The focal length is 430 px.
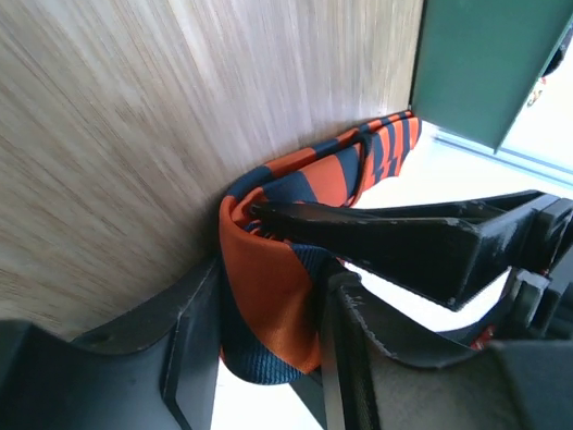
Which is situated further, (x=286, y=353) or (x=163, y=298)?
(x=286, y=353)

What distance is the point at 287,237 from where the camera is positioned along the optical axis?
0.141m

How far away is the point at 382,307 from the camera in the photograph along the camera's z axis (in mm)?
94

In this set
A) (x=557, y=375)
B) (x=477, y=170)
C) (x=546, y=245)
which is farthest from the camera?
(x=477, y=170)

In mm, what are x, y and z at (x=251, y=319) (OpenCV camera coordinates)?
(-10, 31, 126)

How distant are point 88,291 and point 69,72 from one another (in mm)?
50

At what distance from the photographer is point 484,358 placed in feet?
0.121

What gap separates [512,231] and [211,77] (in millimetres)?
104

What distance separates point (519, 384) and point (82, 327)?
9.5 cm

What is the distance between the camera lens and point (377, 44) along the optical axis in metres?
0.222

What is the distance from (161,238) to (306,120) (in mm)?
87

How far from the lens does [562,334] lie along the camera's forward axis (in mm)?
111

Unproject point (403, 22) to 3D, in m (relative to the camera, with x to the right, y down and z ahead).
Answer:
(0.070, -0.114, 0.251)

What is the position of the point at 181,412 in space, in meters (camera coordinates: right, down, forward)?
(-0.020, 0.036, 0.079)

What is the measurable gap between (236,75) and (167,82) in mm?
27

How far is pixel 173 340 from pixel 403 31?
0.809ft

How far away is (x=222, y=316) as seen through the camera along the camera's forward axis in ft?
0.423

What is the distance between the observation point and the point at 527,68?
0.270 metres

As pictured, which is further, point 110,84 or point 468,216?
point 468,216

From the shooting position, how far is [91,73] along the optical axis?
0.240 ft

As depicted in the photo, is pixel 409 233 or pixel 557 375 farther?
pixel 409 233

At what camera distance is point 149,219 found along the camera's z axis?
0.347 feet

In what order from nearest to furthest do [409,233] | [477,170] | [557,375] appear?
[557,375] → [409,233] → [477,170]
